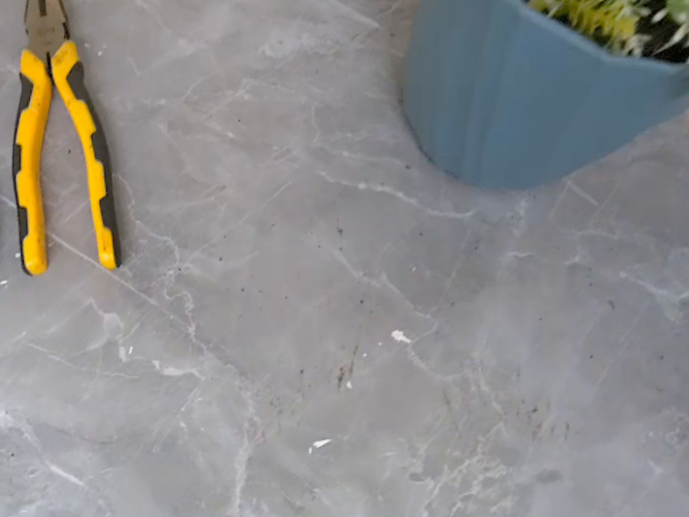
Guess how far the yellow-and-black pliers at x=101, y=184 is from the lens. Use mm. Number only.
302
How far from the camera would you say point x=81, y=217 is? Use mm. Number only.
311
I'd like the distance from the camera to point x=487, y=230. Use mm. Number only.
366
Check: point x=343, y=471 nearer than 720 mm to camera? Yes or no?
Yes
Please report how much more distance separates the camera from point x=469, y=385 than from point x=675, y=4. Use mm. Number only.
93
